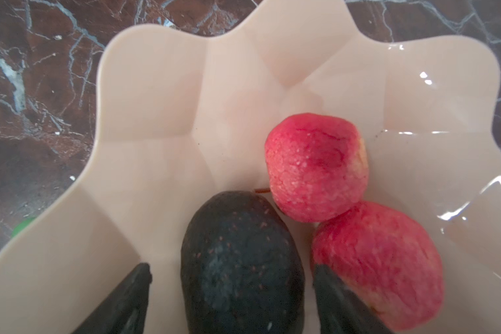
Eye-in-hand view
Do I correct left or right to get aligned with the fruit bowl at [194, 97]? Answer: Left
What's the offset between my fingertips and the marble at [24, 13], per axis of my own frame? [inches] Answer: Left by 5.8 inches, up by 3.8 inches, forward by 5.0 inches
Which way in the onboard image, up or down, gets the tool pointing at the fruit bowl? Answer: Up
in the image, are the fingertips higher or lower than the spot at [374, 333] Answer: Higher
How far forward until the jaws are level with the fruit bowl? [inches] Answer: 2.3 inches
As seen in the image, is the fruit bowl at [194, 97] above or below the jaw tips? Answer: Above
